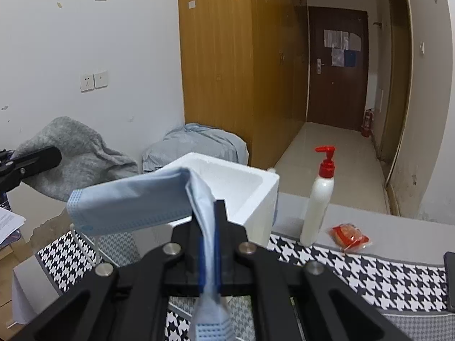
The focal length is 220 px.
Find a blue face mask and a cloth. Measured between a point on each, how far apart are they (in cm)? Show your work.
Blue face mask: pixel (162, 196), depth ~ 11.4 cm
Cloth: pixel (190, 138), depth ~ 157.6 cm
Gap in the image plane ~ 14.0 cm
Depth gap = 157.6 - 11.4 = 146.2 cm
Straight-line distance = sqrt(gap in the image plane**2 + depth gap**2) = sqrt(14.0**2 + 146.2**2) = 146.9 cm
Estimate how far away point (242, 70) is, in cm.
137.3
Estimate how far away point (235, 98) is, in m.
1.478
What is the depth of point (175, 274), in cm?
6.9
